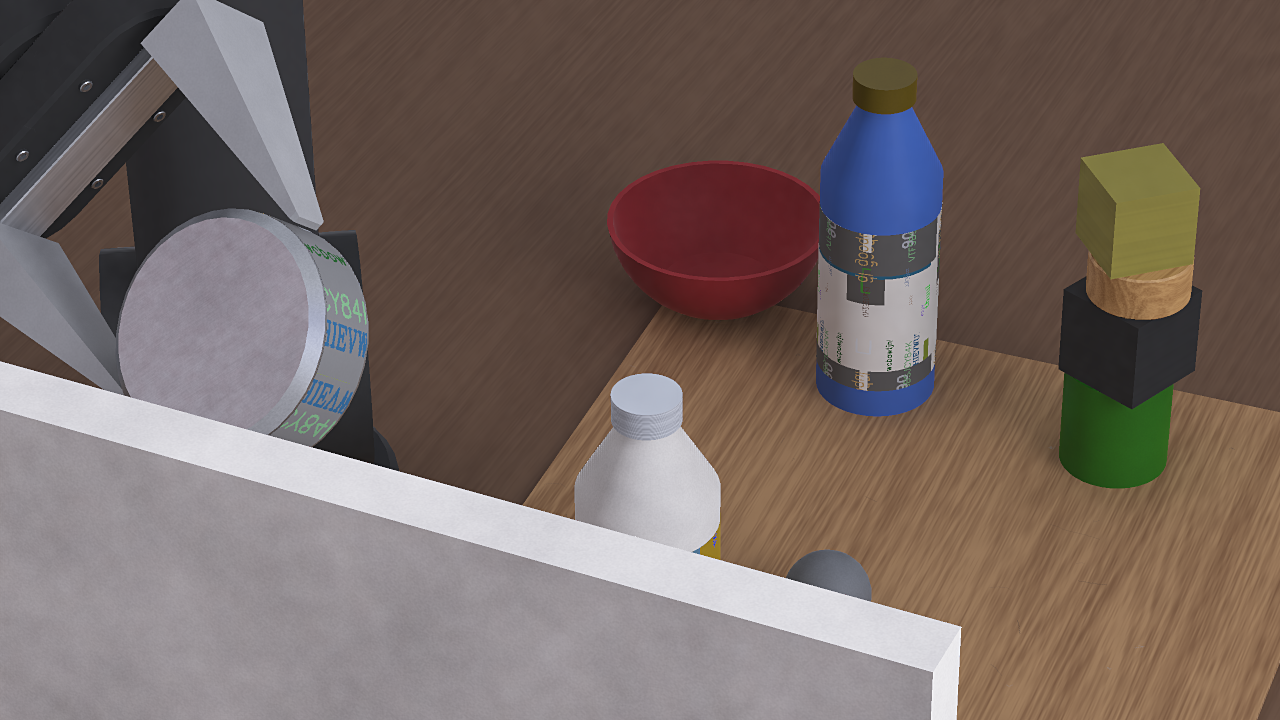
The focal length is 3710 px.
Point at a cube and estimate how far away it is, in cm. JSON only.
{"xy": [1126, 347], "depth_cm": 169.8}
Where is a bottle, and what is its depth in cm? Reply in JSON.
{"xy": [879, 250], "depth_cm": 174.8}
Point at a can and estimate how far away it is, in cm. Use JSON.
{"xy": [245, 326], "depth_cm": 123.9}
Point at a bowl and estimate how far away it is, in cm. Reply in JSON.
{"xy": [716, 236], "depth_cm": 191.7}
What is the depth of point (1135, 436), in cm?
173.6
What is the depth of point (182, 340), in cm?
125.0
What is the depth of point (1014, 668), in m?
1.645
